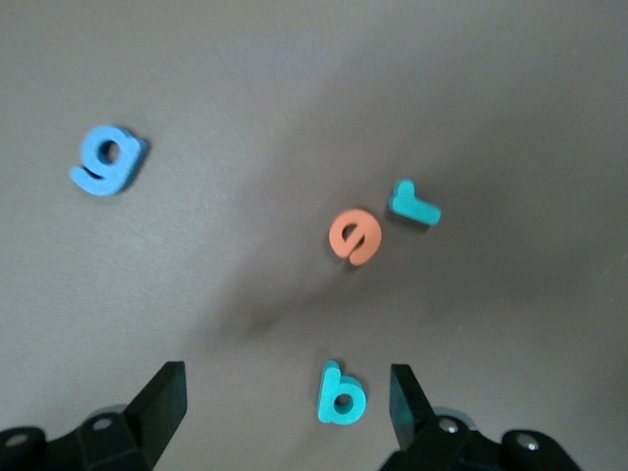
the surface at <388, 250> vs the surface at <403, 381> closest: The surface at <403, 381>
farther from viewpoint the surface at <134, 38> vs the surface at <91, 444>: The surface at <134, 38>
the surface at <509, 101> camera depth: 18.8 cm
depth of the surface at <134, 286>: 19.2 cm
